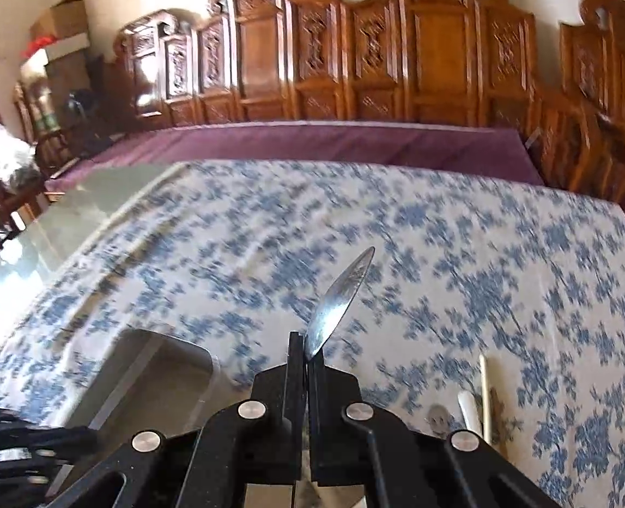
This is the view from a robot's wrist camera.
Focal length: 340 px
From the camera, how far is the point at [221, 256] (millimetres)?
approx. 458mm
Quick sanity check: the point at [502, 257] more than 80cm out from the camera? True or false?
false
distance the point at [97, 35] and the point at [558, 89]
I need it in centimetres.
approx. 238cm
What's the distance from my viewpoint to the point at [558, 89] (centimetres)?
approx. 81cm
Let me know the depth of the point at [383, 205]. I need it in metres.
approx. 0.51m
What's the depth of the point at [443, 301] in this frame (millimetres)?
approx. 351mm
